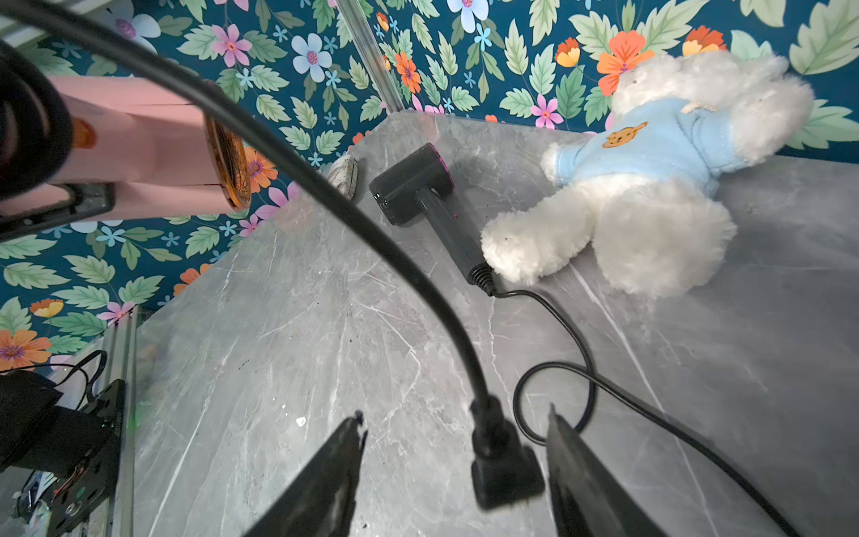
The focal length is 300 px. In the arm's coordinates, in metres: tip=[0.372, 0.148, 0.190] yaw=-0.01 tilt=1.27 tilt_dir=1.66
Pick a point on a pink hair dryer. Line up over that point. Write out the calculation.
Pink hair dryer: at (153, 161)
Going straight down, the gripper lands at: (525, 517)
Offset right in the picture ≈ -0.141 m
Offset up in the picture ≈ 0.119 m
Picture right, in the arm's axes = (cos(yaw), sin(yaw)) = (cos(-0.01), sin(-0.01)) = (1.000, -0.010)
Picture up, in the arm's axes = (-sin(yaw), cos(yaw)) = (0.010, 1.000)
Move = offset right × picture right + offset up × picture up = -0.141 × (1.000, -0.010) + 0.119 × (0.010, 1.000) = (-0.140, 0.120) m
Target = tip + move = (0.372, 0.148) + (-0.140, 0.120) = (0.232, 0.268) m
Distance to move = √((-0.140)² + 0.120²) = 0.184 m
Lined up before the move (within 0.02 m)? 0.184 ≥ 0.02, so no
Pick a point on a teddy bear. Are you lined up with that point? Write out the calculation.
Teddy bear: at (705, 112)
Going straight down, the gripper lands at: (525, 517)
Offset right in the picture ≈ 0.210 m
Offset up in the picture ≈ 0.231 m
Picture right, in the arm's axes = (cos(yaw), sin(yaw)) = (cos(-0.01), sin(-0.01)) = (1.000, -0.010)
Picture up, in the arm's axes = (-sin(yaw), cos(yaw)) = (0.010, 1.000)
Move = offset right × picture right + offset up × picture up = 0.210 × (1.000, -0.010) + 0.231 × (0.010, 1.000) = (0.212, 0.229) m
Target = tip + move = (0.372, 0.148) + (0.212, 0.229) = (0.584, 0.377) m
Distance to move = √(0.212² + 0.229²) = 0.312 m
Lined up (within 0.02 m)? 0.312 ≥ 0.02, so no
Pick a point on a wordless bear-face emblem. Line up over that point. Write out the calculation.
Wordless bear-face emblem: at (624, 135)
Going straight down, the gripper lands at: (525, 517)
Offset right in the picture ≈ 0.155 m
Offset up in the picture ≈ 0.252 m
Picture right, in the arm's axes = (cos(yaw), sin(yaw)) = (cos(-0.01), sin(-0.01)) = (1.000, -0.010)
Picture up, in the arm's axes = (-sin(yaw), cos(yaw)) = (0.010, 1.000)
Move = offset right × picture right + offset up × picture up = 0.155 × (1.000, -0.010) + 0.252 × (0.010, 1.000) = (0.158, 0.250) m
Target = tip + move = (0.372, 0.148) + (0.158, 0.250) = (0.530, 0.398) m
Distance to move = √(0.158² + 0.250²) = 0.296 m
Lined up before the move (within 0.02 m)? 0.296 ≥ 0.02, so no
